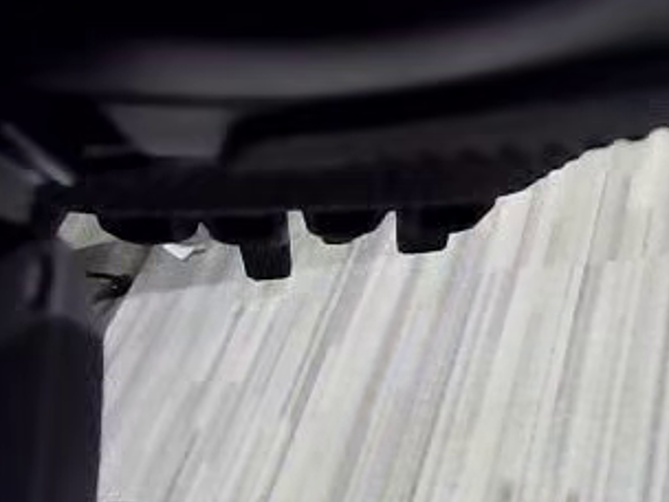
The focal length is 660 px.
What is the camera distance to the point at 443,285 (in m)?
1.048

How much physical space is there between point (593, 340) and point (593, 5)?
0.868 meters

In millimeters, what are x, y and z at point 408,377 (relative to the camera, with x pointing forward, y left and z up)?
(967, -109, -188)

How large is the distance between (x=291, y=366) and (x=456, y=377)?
30.7 cm

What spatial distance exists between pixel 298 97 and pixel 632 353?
851 mm

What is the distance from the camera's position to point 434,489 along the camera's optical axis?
2.717 ft

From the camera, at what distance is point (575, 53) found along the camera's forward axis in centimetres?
5.4

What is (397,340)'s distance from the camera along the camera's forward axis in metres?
1.028

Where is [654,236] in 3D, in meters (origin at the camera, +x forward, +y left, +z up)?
(0.907, -0.399, 0.010)

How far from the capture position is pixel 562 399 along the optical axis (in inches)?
32.42

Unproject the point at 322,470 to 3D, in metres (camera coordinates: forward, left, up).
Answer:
(0.941, 0.013, -0.324)

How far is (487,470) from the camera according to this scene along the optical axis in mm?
812

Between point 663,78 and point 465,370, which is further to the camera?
point 465,370

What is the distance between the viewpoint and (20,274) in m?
0.052

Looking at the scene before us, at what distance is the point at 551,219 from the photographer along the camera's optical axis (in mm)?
1017

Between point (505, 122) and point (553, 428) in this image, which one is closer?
point (505, 122)

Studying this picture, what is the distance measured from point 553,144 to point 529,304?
2.993ft

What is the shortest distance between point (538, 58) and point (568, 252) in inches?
37.80

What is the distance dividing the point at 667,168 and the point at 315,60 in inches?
40.04

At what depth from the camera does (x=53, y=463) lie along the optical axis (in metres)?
0.054

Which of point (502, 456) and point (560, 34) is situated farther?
point (502, 456)
